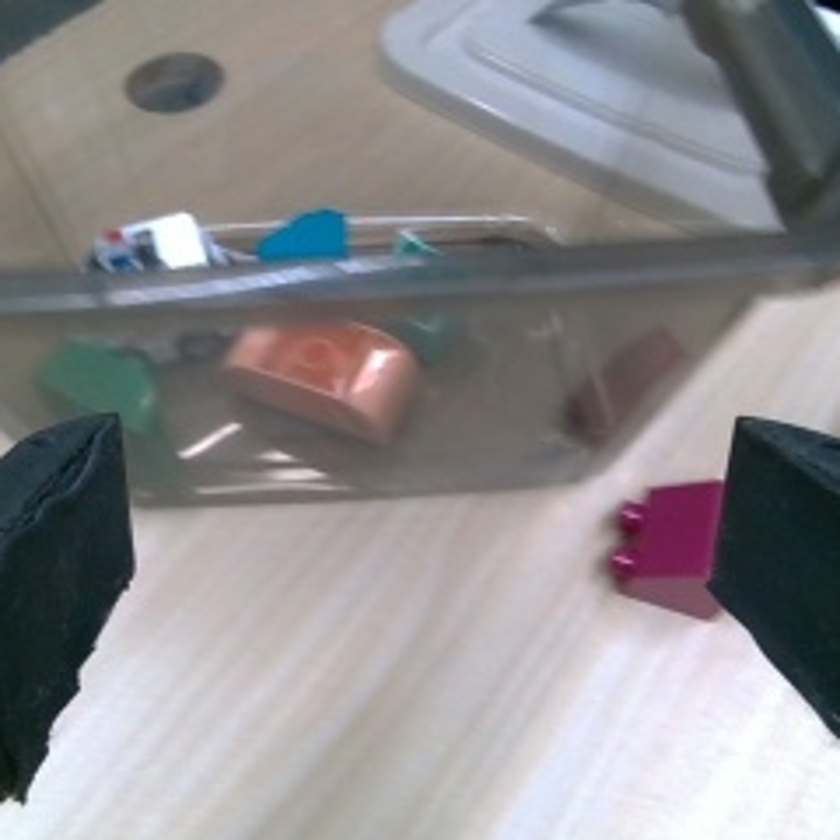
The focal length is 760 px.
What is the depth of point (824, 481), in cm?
7.7
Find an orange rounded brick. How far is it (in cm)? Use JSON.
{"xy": [316, 372], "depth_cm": 18.6}
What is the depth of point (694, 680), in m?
0.225
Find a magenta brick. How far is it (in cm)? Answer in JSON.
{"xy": [670, 547], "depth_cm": 22.9}
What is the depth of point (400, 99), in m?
0.368
